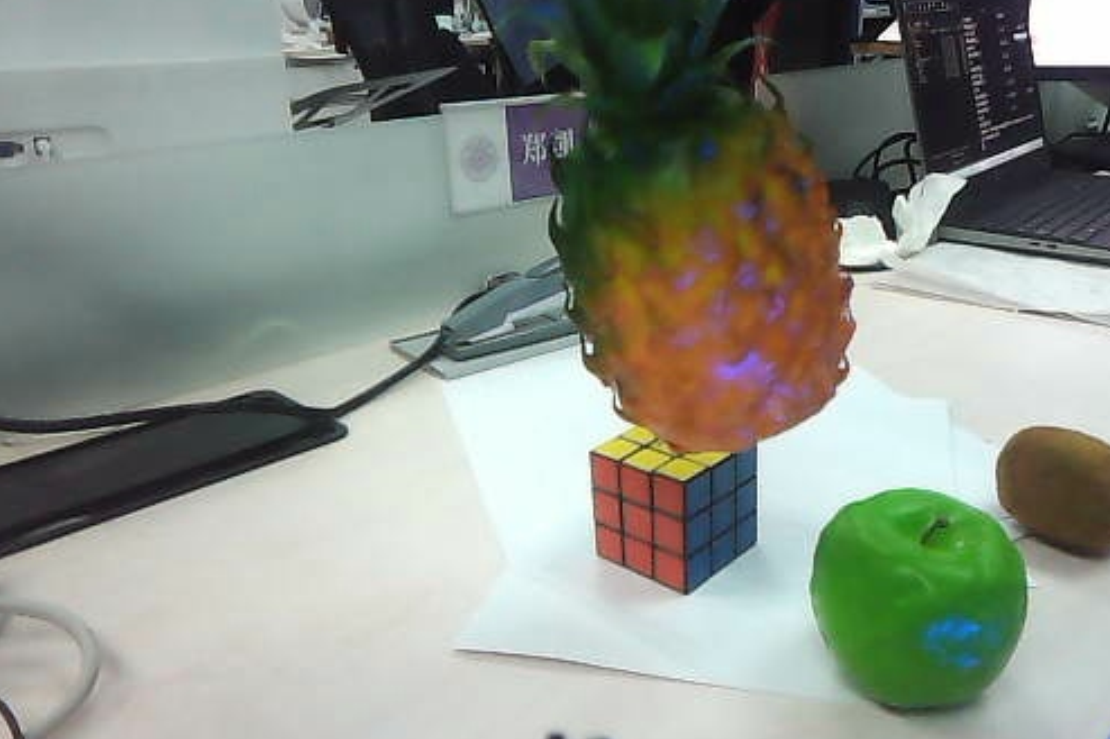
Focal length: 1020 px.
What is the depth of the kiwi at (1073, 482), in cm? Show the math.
Physical size ≈ 5.5 cm
Endpoints: (1046, 541), (1094, 437)
Apparent size = √((1094 − 1046)² + (541 − 437)²) = 115 px
Depth = focal length × physical size / apparent size = 1020 × 5.5 / 115 = 48.8 cm
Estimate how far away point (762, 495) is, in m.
0.55
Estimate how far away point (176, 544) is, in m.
0.51
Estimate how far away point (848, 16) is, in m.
1.22
